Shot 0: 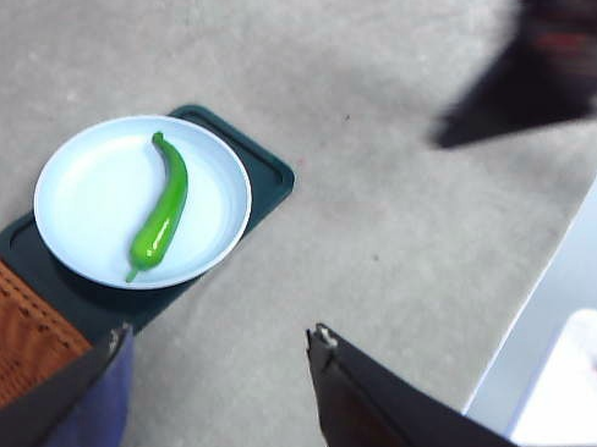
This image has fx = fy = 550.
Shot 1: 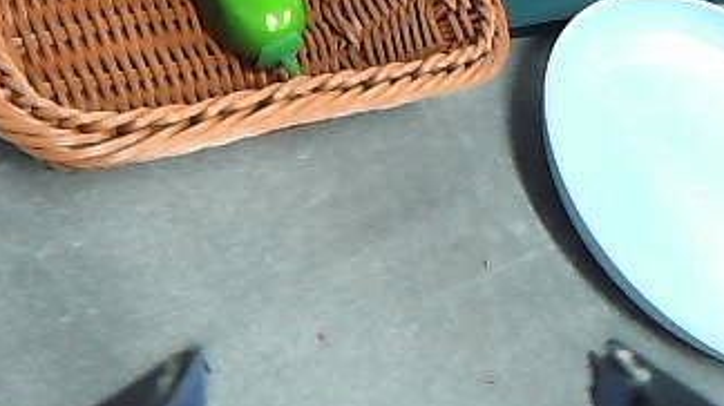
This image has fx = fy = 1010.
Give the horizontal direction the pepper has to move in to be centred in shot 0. right
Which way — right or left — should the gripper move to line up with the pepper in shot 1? left
